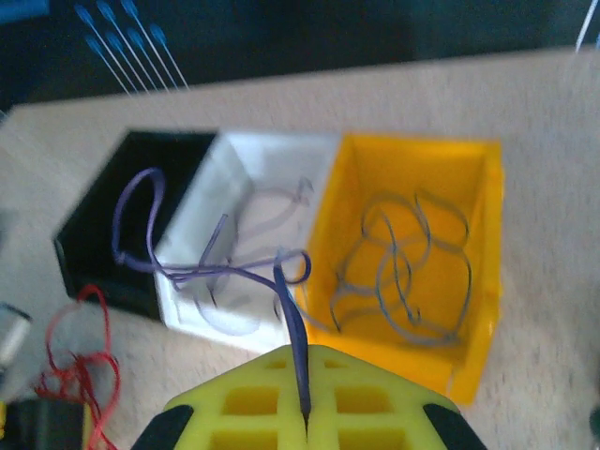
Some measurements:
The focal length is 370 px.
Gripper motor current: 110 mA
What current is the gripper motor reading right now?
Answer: The gripper motor current reads 110 mA.
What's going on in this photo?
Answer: A gripper with yellow fingers is holding a looped purple cord over a row of open bins, with more cords or wires inside the white and yellow ones and a tangle of red cord lying nearby on the table.
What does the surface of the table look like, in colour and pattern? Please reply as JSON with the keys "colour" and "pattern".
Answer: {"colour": "light beige", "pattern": "fine flecks"}
Tell me the distance from the viewpoint to the yellow bin @ (x=473, y=187).
Answer: about 30.2 centimetres
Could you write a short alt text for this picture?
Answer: A yellow gripper holds a purple cord above black, white and yellow bins on a tabletop.
